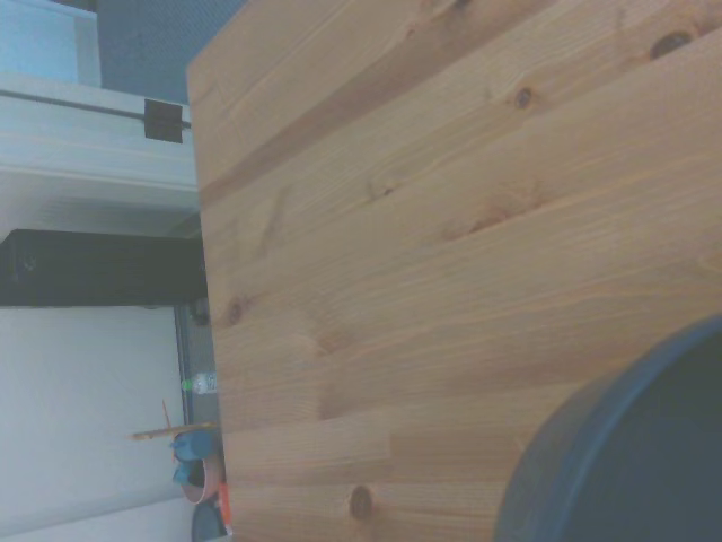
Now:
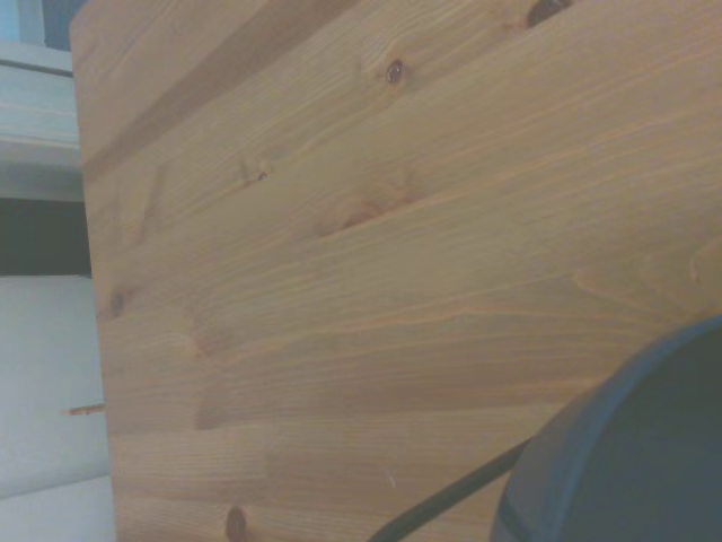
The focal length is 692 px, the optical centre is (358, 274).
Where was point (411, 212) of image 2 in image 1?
[539, 215]
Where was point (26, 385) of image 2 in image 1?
[87, 413]
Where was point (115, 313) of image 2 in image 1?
[232, 321]
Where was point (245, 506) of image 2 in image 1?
[370, 484]
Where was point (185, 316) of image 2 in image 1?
[307, 319]
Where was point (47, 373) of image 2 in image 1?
[107, 401]
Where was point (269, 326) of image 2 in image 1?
[395, 322]
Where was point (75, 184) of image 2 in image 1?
[139, 220]
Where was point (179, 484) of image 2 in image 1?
[300, 471]
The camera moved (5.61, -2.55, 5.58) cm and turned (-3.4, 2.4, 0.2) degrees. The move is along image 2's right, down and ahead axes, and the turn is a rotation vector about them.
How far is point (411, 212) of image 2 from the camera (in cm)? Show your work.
Match in image 1: (539, 215)
Lens distortion: small
Corrected for the turn = (539, 215) rotated by (3.4, -2.4, -0.2) degrees = (509, 174)
Disparity in x = 509 − 411 = 98 px
Pixels from centre = 509 − 358 = 151 px
Depth = (focal length × move right − pixels from centre × move ahead) / disparity = (692 × 5.61 − 151 × 5.58) / 98 = (3882.12 − 842.58) / 98 = 3039.54 / 98 = 31.0 cm
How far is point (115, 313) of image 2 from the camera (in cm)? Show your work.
Match in image 1: (232, 321)
Lens distortion: small
Corrected for the turn = (232, 321) rotated by (3.4, -2.4, -0.2) degrees = (202, 281)
Disparity in x = 202 − 115 = 87 px
Pixels from centre = 202 − 358 = -156 px
Depth = (focal length × move right − pixels from centre × move ahead) / disparity = (692 × 5.61 − (-156) × 5.58) / 87 = (3882.12 − (-870.48)) / 87 = 4752.6 / 87 = 54.6 cm
